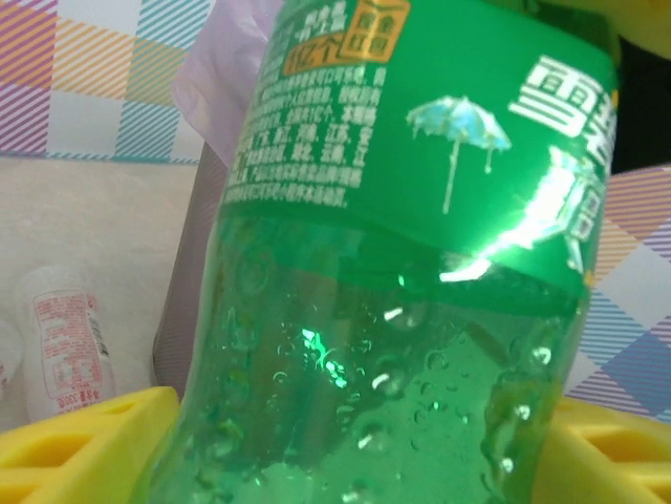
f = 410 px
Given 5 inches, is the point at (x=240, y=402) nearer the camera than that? yes
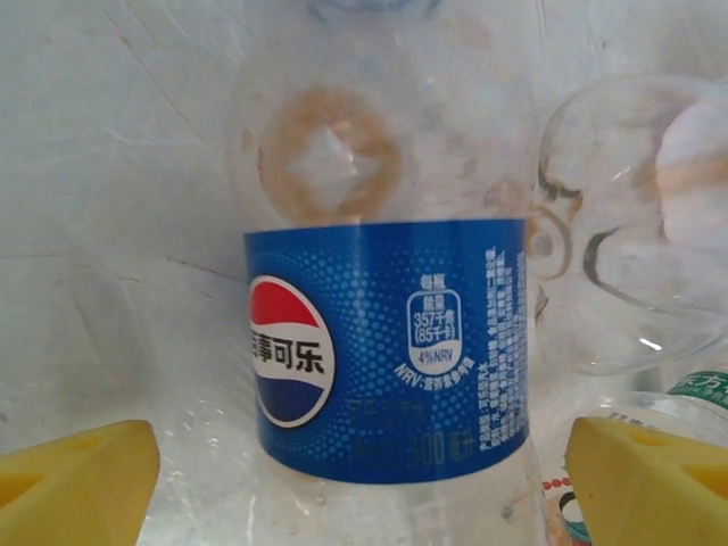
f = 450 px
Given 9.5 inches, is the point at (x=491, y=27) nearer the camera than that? yes
